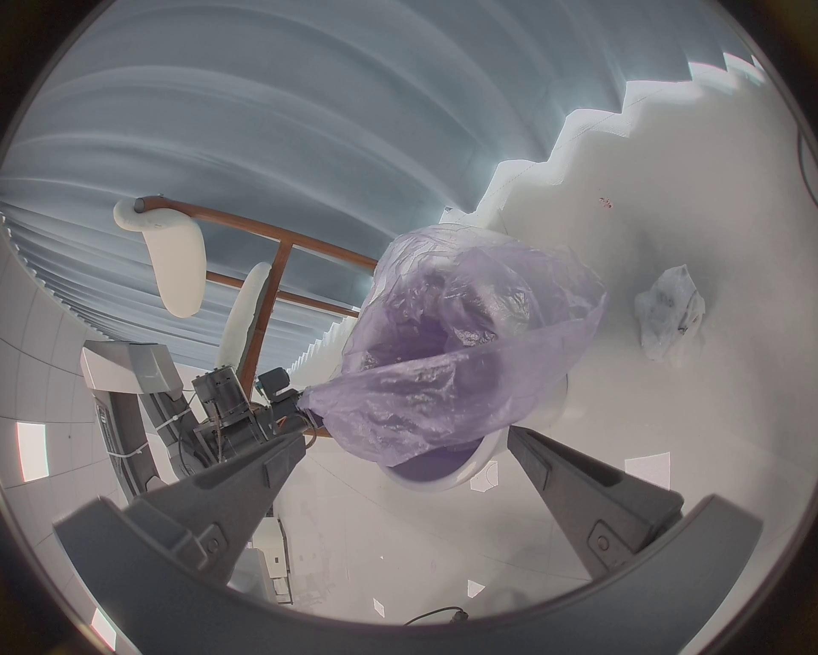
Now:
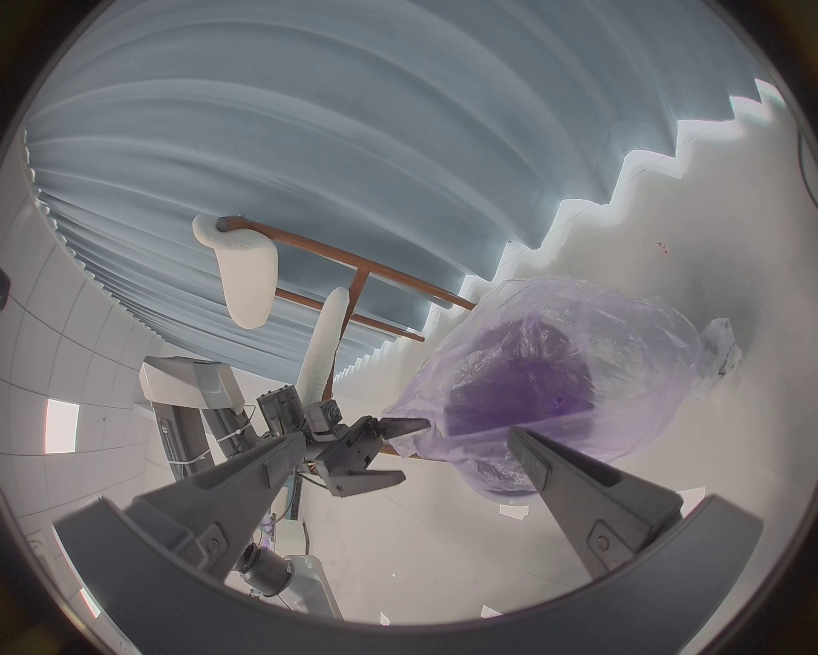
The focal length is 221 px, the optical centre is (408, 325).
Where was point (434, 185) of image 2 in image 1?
[361, 149]
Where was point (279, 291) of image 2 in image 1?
[212, 275]
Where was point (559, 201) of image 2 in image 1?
[496, 162]
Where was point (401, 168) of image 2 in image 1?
[324, 133]
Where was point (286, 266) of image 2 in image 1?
[217, 248]
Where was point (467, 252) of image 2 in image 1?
[400, 219]
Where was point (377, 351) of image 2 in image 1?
[326, 334]
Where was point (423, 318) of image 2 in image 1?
[364, 294]
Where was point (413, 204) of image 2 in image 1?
[339, 171]
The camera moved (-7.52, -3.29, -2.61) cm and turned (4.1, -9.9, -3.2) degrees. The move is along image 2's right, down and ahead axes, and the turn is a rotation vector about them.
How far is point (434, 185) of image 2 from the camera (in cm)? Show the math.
In image 1: (361, 149)
Lens distortion: too large to triangulate
Estimated depth ≈ 48.5 cm
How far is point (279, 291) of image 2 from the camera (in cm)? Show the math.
In image 1: (212, 275)
Lens distortion: too large to triangulate
Estimated depth ≈ 69.6 cm
